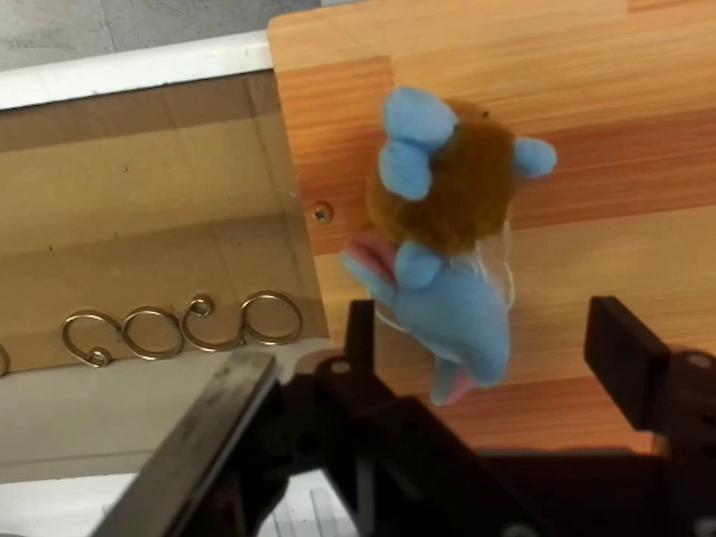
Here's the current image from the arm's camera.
Need the closer of the sink at <109, 171> and the wooden counter at <704, 269> to the camera.
Answer:
wooden counter
distance camera the surface at <545, 301>
Answer in cm. No need to be exact. Just the number.
Answer:
19
Estimate how far from the lens the surface at <580, 394> is. Answer in cm. No need to be exact. Just the number.
Answer:
20
Which is farther away in this picture, the surface at <390, 27> or the surface at <229, 483>?
Answer:
surface at <390, 27>
